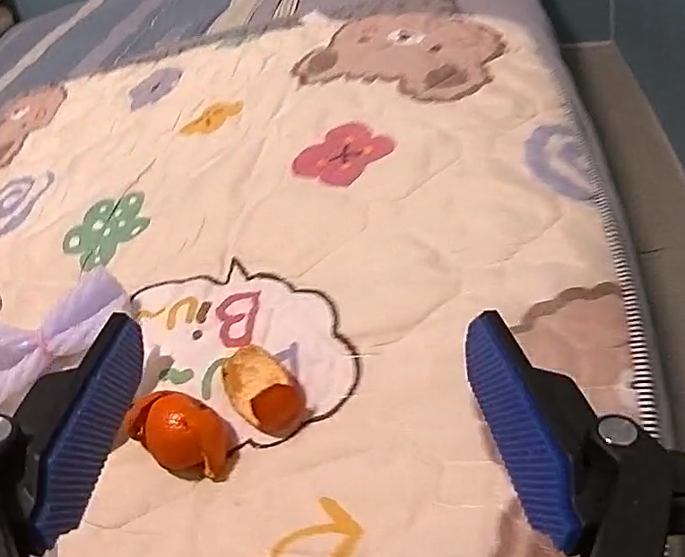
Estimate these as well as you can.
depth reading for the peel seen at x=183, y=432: 29 centimeters
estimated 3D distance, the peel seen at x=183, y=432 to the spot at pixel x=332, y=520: 9 centimeters
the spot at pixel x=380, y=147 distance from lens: 44 centimeters
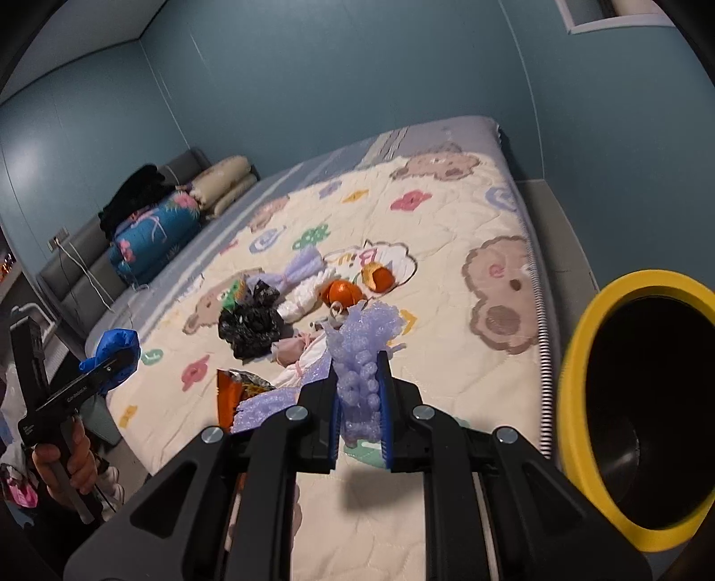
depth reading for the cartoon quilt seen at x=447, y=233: 40 centimeters
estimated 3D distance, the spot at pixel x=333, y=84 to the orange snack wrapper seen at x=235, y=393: 181 centimeters
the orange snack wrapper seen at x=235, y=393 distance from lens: 23 centimeters
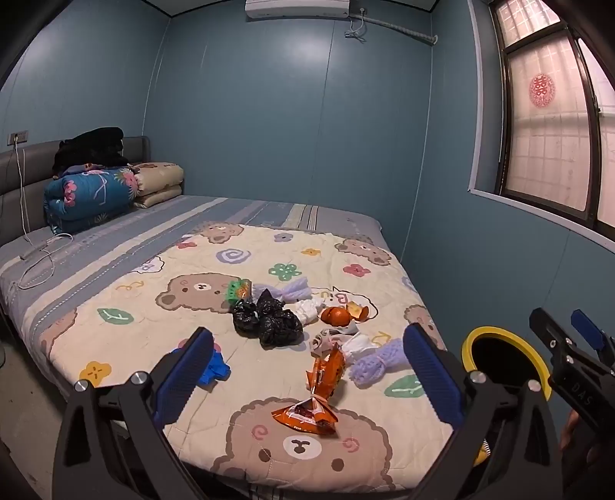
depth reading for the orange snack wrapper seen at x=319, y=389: 29 centimeters
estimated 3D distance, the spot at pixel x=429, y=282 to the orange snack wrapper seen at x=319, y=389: 128 centimeters
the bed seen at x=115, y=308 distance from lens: 41 centimeters
